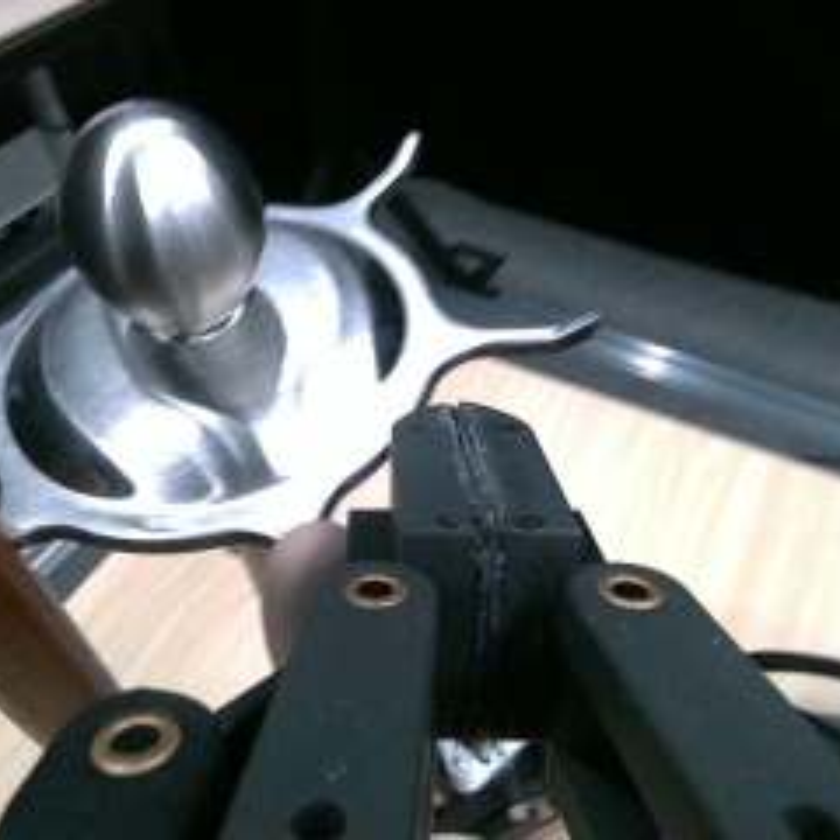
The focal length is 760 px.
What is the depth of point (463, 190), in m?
1.752
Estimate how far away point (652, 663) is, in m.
0.063
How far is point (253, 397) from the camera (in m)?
0.127
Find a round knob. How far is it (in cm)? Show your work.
Position in the image: (162, 215)
Opposite edges: (94, 290), (235, 149)
Span in the image = √((235 − 94)² + (290 − 149)²) = 199 px
True span ≈ 3.0 cm
Depth = focal length × true span ÷ span in the image = 760 × 3.0 ÷ 199 = 11.5 cm
